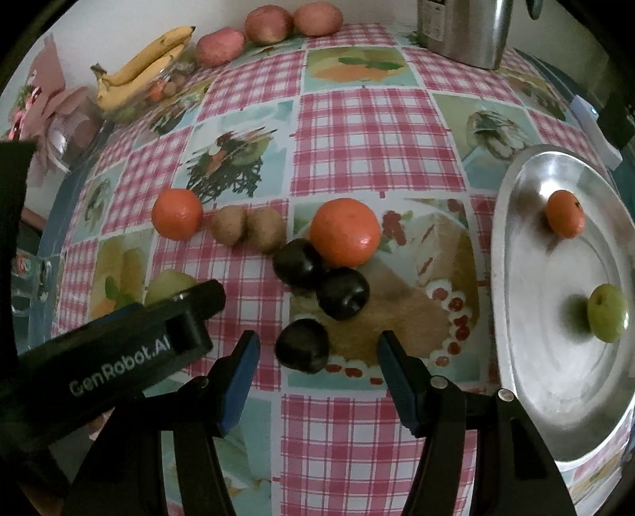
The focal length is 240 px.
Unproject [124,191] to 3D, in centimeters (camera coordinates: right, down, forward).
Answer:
(-22.8, -9.6, 21.1)

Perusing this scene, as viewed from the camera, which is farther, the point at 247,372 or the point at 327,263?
the point at 327,263

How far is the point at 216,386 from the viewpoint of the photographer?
72 mm

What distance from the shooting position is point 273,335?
13.7 centimetres

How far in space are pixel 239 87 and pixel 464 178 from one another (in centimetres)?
25.6

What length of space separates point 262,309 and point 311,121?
6.00 inches

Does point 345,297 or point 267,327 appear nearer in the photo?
point 345,297

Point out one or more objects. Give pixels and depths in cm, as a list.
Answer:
- round metal tray (512, 317): 10.8 cm
- large orange (344, 232): 11.3 cm

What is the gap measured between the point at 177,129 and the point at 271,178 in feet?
0.565

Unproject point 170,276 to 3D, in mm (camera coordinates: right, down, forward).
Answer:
(-87, 2, 127)

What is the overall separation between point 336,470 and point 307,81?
32.1 cm

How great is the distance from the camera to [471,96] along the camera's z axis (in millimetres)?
154

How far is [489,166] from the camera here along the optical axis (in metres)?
0.135

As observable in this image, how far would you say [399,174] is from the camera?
14.7 cm

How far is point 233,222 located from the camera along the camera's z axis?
138 mm

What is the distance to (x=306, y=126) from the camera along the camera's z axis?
0.567ft

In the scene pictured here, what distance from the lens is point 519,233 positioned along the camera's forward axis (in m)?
0.117

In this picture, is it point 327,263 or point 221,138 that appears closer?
point 327,263
